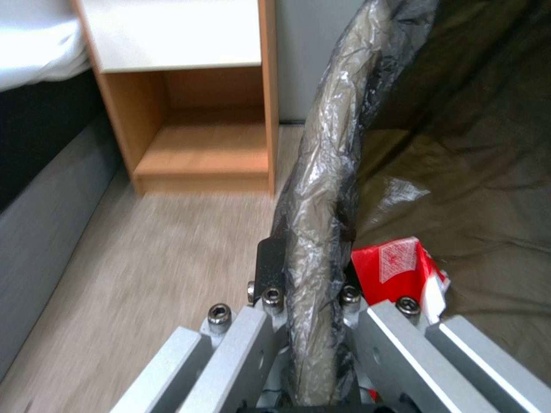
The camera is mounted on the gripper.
Prompt: Compare the depth of the surface at <135, 363> and the surface at <181, 82>. Which is farther?
Response: The surface at <181, 82>

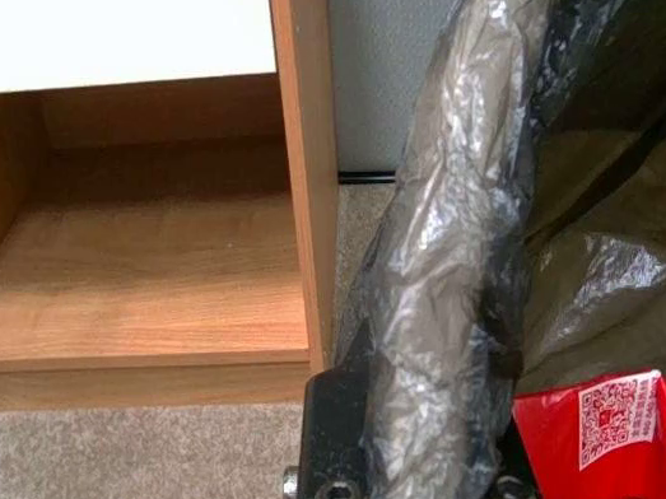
Prompt: Compare the depth of the surface at <1, 427> and the surface at <257, 96>. Which is farther?
Response: The surface at <257, 96>

